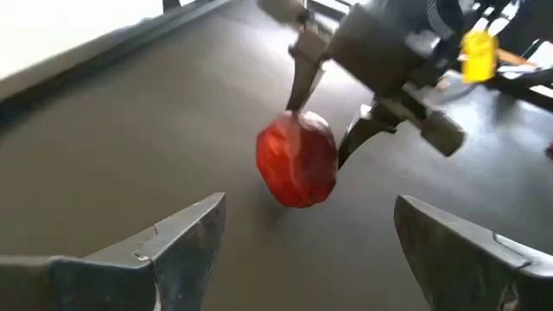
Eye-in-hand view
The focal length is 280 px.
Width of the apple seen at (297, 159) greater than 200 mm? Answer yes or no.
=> no
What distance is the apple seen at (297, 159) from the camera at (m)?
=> 0.209 m
